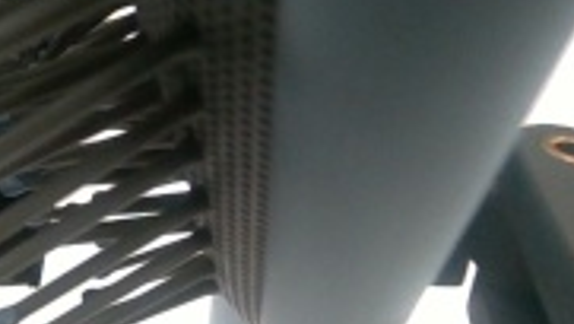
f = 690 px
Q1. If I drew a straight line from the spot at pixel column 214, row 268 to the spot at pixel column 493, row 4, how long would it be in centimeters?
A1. Somewhere around 5.1 cm.

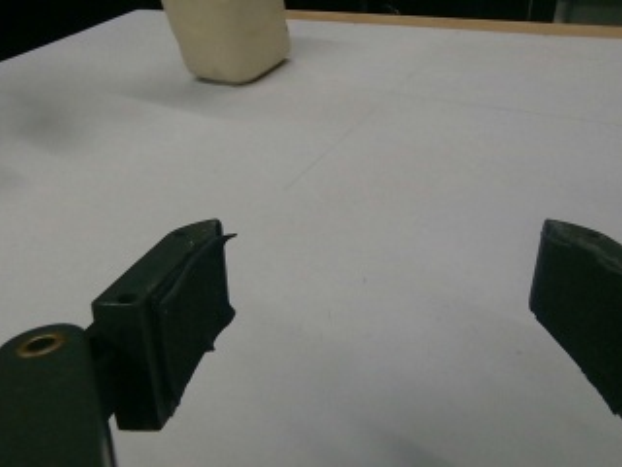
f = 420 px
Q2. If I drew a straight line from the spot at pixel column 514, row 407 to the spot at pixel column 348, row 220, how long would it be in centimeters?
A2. Somewhere around 11.6 cm.

